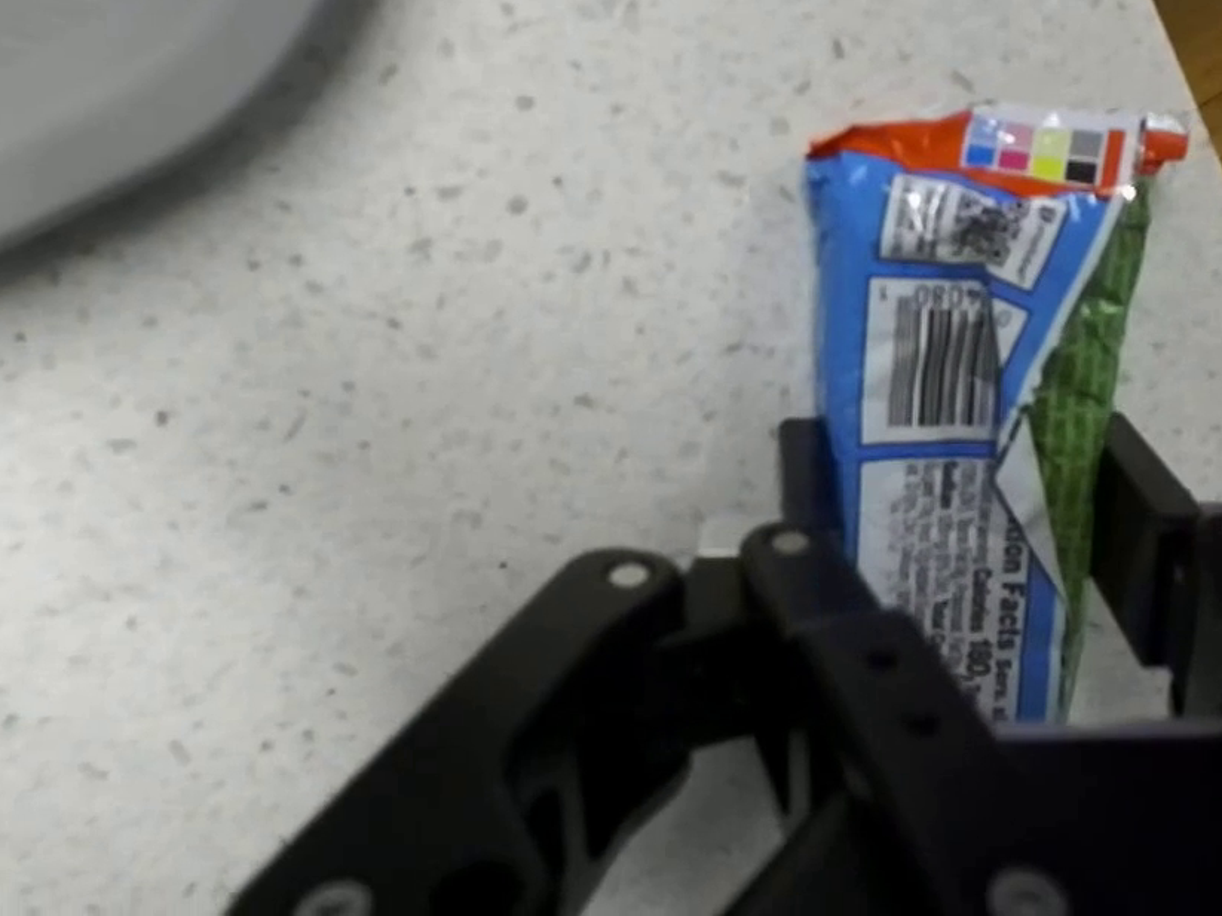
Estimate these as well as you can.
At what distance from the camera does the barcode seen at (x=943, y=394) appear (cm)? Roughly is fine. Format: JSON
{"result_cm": 14}

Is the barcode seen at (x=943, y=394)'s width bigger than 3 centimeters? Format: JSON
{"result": false}

